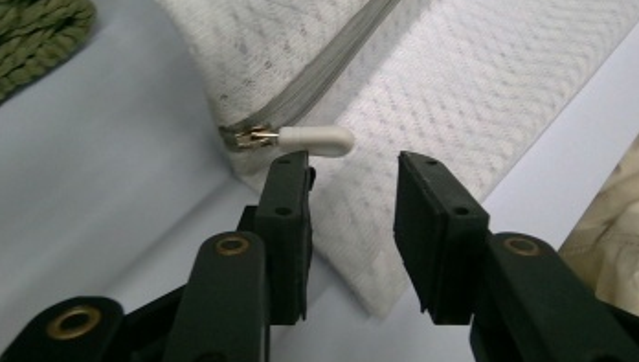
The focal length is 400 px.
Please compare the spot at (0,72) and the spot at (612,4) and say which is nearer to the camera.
spot at (0,72)

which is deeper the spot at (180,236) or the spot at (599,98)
spot at (599,98)

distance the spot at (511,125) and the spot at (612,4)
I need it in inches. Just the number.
3.2

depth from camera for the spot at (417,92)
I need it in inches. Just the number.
5.5

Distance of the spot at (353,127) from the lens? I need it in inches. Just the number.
5.2

